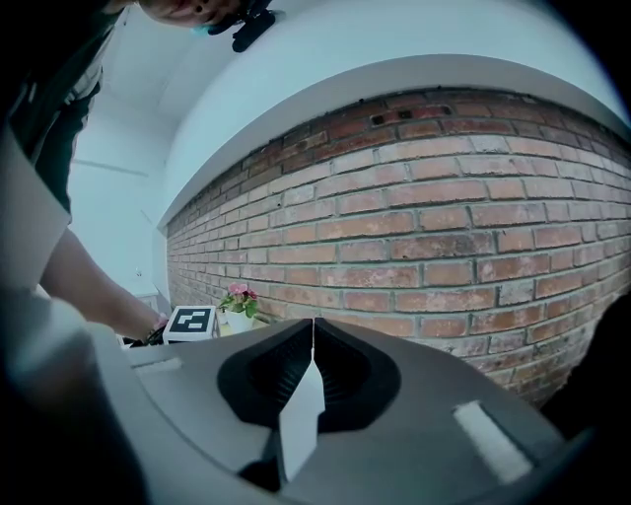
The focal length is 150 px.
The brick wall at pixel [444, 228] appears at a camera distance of 25.4 centimetres.
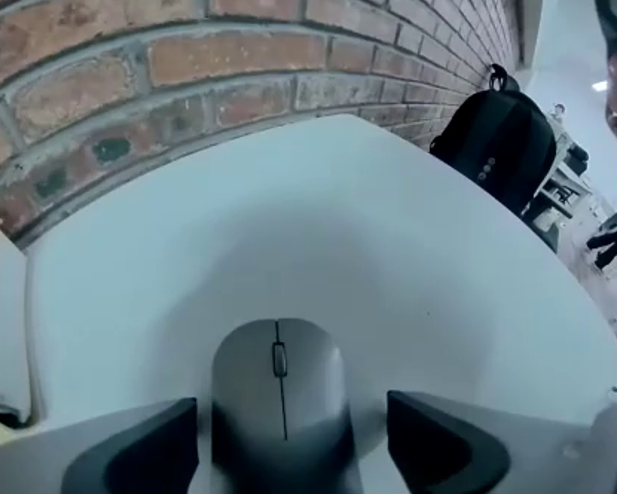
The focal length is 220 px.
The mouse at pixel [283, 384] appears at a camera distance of 8.3 centimetres.
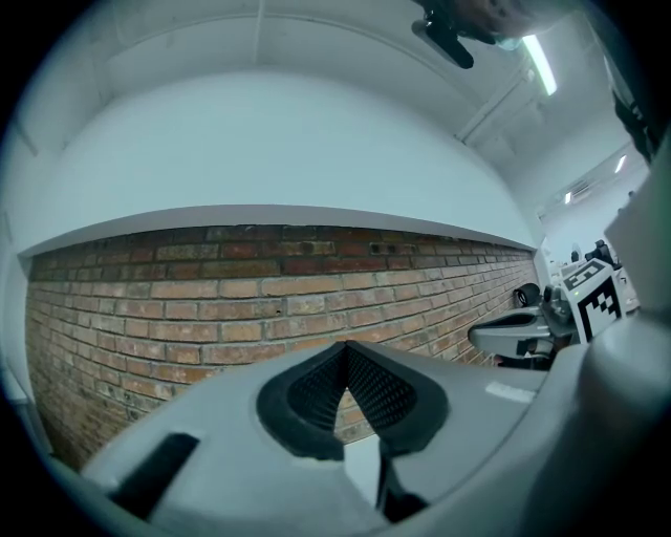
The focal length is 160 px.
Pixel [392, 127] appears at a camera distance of 70.7 centimetres.
